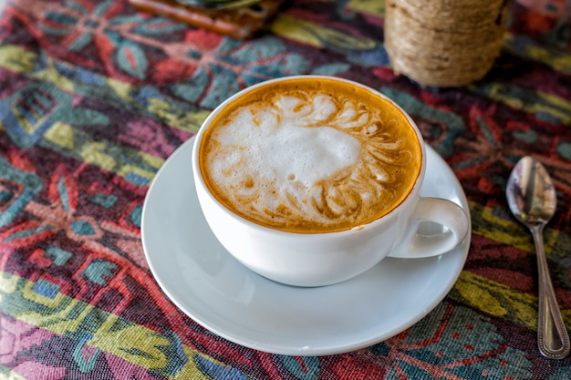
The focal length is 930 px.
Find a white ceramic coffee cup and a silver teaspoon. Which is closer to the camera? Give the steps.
White ceramic coffee cup: pixel (331, 245), depth ≈ 40.0 cm
Silver teaspoon: pixel (535, 218), depth ≈ 48.6 cm
Comparison: 40.0 < 48.6
Answer: white ceramic coffee cup
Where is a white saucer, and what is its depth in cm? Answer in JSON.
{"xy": [278, 302], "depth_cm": 43.0}
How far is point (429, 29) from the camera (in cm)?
53.6
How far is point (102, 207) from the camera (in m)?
0.496
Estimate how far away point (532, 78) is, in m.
0.577
